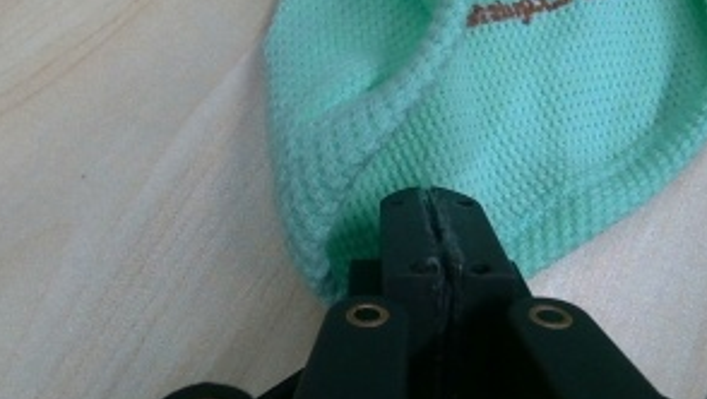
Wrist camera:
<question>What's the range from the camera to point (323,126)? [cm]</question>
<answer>It's 9.9 centimetres away.</answer>
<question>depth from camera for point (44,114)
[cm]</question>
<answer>11.6 centimetres from the camera.</answer>
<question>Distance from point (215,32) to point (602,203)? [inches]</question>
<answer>roughly 3.8 inches</answer>
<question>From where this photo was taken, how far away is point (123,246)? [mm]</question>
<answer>Close to 109 millimetres.</answer>
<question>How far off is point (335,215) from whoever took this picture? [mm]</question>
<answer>It's about 95 millimetres away.</answer>
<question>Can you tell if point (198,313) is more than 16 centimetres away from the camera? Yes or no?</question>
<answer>No</answer>
